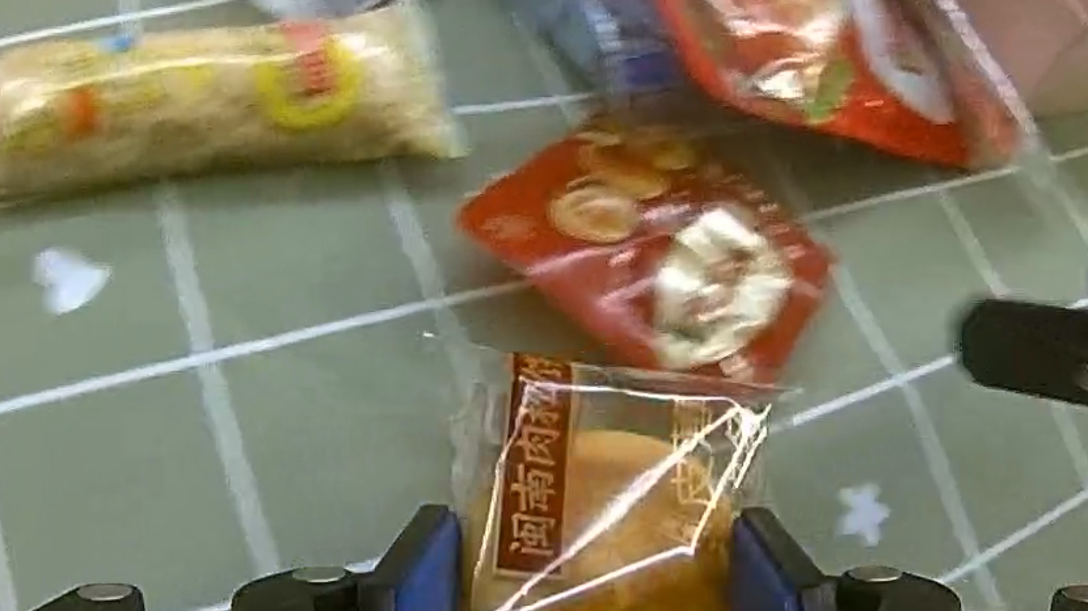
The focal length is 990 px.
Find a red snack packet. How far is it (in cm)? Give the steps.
Pixel: (632, 230)
Edge pixels: (539, 152), (788, 353)
Apparent size = √((788 − 539)² + (353 − 152)²) = 320 px
Real size ≈ 7.0 cm
Depth = focal length × real size / apparent size = 990 × 7.0 / 320 = 21.7 cm
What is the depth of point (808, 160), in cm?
25.8
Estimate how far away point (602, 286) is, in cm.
20.0
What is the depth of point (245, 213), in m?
0.20
